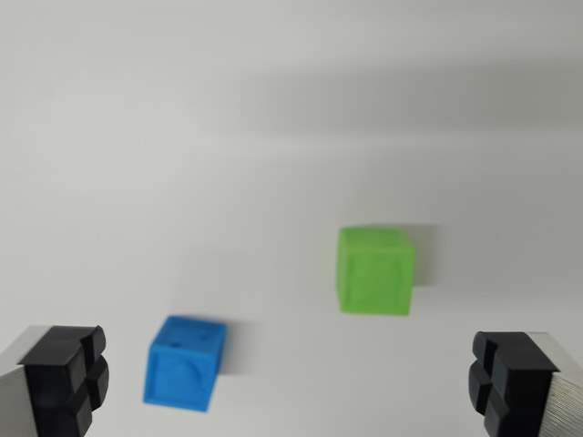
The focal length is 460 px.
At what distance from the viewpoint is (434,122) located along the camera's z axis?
37.0cm

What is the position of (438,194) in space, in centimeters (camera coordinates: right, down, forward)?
(11.7, -2.1, 38.5)

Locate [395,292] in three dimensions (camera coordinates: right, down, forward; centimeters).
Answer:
(7.7, 5.7, 36.4)

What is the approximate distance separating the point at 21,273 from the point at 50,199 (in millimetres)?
76

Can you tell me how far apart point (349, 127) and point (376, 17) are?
0.272 feet

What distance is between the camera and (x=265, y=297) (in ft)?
1.350

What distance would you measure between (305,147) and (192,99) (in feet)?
0.319

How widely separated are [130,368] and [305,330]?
0.168m

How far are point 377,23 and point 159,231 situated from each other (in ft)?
0.801

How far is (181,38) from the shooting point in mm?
356

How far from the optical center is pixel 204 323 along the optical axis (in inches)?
16.32

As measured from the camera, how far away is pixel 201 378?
1.266 ft

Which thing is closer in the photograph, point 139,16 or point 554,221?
point 139,16

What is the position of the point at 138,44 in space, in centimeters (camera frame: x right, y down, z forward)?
(-12.4, -13.5, 35.8)

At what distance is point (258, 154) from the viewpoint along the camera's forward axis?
0.378 meters

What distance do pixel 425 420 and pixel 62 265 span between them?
14.28 inches

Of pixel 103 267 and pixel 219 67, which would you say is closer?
pixel 219 67

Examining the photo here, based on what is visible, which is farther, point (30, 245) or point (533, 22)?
point (30, 245)

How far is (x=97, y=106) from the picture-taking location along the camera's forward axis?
0.370 metres

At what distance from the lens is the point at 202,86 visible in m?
0.365

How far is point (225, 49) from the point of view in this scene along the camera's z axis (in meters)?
0.358
